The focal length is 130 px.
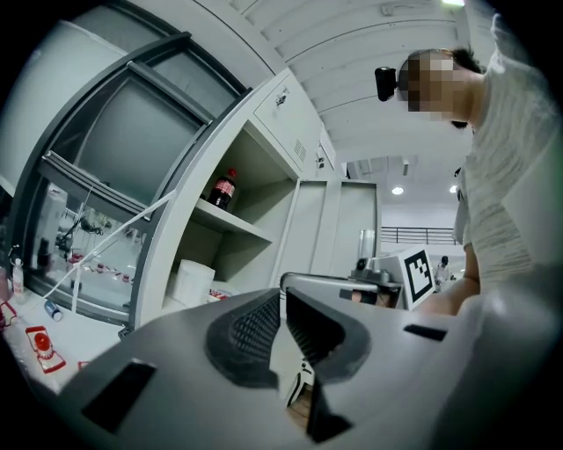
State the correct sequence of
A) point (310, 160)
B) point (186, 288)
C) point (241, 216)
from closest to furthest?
point (186, 288)
point (310, 160)
point (241, 216)

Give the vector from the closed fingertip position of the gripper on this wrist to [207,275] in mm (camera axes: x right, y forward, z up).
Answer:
(-143, 102, -36)

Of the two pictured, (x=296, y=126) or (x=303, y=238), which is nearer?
(x=303, y=238)

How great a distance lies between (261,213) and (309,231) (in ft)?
0.695

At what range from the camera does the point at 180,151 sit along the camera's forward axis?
707mm

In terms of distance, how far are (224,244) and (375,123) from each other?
2060mm

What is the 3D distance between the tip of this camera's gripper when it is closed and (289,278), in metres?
0.032

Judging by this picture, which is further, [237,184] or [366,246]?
[237,184]

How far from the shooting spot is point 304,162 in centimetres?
44.6

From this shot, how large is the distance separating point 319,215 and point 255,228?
0.178m

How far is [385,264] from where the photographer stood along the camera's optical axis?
0.466 ft

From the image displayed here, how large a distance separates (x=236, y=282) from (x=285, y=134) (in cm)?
52.5

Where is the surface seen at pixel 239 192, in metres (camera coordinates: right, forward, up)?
(-0.216, 0.646, 0.167)

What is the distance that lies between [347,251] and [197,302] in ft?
1.124

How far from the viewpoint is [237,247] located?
1.657 feet

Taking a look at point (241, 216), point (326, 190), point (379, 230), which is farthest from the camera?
point (241, 216)

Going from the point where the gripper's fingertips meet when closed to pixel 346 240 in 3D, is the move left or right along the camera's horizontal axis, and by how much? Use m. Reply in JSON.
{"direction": "right", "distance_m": 0.154}

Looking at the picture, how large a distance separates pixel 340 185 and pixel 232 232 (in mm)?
463

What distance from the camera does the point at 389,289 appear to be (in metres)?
0.120

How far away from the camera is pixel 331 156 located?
0.683 m

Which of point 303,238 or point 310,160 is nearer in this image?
point 303,238

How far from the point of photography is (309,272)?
317 millimetres

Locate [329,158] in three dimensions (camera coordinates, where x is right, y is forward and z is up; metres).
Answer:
(0.258, 0.656, 0.367)

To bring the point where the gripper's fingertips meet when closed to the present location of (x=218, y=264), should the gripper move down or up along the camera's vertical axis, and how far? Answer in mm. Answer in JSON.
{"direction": "down", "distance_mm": 123}

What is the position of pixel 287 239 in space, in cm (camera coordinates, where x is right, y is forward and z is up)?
(1.4, 37.6, -4.0)

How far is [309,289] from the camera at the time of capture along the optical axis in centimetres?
12.8

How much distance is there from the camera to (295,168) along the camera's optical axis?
1.313 feet
